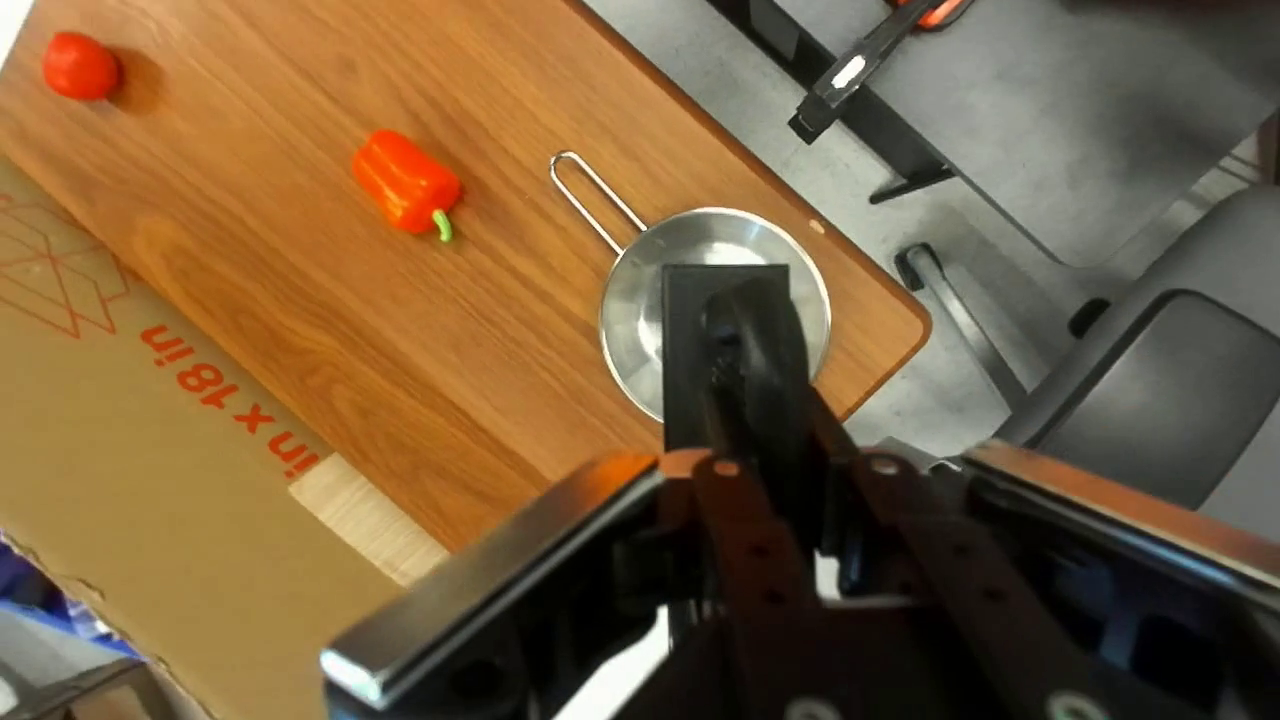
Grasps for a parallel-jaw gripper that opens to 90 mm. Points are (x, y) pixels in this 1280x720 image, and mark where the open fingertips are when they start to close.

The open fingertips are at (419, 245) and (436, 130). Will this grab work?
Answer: Yes

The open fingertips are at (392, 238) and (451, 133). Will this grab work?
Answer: Yes

